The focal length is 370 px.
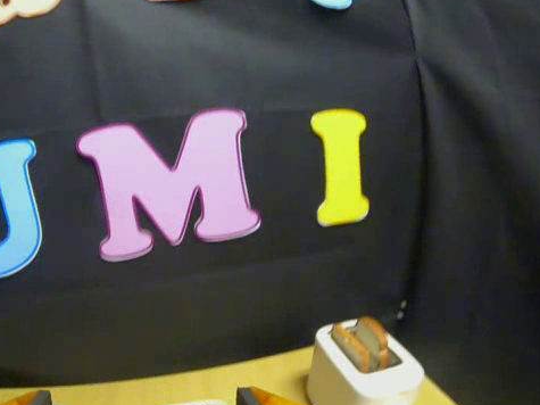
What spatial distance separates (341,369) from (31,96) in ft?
2.538

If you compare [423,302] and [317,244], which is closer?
[317,244]

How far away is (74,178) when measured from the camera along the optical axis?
654mm

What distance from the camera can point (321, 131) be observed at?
80.9cm

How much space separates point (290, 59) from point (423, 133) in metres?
0.400

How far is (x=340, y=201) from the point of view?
2.785ft

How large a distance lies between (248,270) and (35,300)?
477 mm

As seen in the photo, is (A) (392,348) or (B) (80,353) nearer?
(A) (392,348)

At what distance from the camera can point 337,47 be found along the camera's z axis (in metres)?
0.798

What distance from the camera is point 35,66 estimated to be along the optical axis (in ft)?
1.950

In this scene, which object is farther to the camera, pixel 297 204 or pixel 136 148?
pixel 297 204

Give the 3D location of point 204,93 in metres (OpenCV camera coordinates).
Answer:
(-0.118, -0.251, 0.716)

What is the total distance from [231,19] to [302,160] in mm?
377

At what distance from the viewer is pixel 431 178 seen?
906mm

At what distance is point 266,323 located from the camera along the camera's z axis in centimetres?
83.8

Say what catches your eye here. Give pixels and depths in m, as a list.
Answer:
- white toaster [363,383]: 0.430 m

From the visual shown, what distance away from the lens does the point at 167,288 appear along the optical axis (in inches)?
29.45

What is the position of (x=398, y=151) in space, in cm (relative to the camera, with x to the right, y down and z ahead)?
(32.6, -14.7, 88.5)
